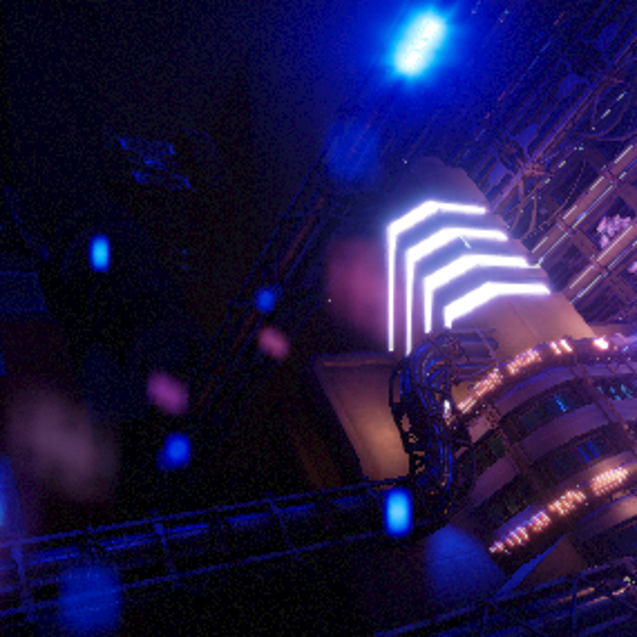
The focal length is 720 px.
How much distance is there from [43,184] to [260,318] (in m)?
39.6

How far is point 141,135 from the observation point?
78438 mm

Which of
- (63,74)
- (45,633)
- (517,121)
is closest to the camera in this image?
(45,633)

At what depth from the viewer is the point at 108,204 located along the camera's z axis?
54.0m

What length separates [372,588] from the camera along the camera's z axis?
3560 centimetres

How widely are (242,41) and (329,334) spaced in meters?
32.7

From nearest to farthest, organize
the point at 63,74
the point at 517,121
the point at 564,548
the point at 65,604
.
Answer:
the point at 65,604 → the point at 564,548 → the point at 517,121 → the point at 63,74

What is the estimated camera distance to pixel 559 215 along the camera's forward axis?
2287 inches

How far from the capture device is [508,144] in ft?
197

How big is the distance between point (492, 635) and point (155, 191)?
56.5 metres

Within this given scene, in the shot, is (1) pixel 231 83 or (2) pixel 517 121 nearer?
(2) pixel 517 121

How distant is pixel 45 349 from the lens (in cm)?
3972

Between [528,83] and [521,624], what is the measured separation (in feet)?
148

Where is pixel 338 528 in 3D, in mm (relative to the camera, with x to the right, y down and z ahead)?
(693, 8757, 29475)

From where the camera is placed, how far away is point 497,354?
43.9 metres

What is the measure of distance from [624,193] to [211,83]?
4249cm

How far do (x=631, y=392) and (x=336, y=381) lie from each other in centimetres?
1719

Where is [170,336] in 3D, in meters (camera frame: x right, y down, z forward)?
(-9.73, 1.22, 45.45)

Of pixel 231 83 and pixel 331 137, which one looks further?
pixel 231 83

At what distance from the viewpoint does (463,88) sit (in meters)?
24.4

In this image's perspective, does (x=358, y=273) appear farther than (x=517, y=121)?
No

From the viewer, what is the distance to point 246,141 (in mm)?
76234

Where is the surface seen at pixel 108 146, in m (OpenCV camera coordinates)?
(-21.55, -17.30, 71.39)
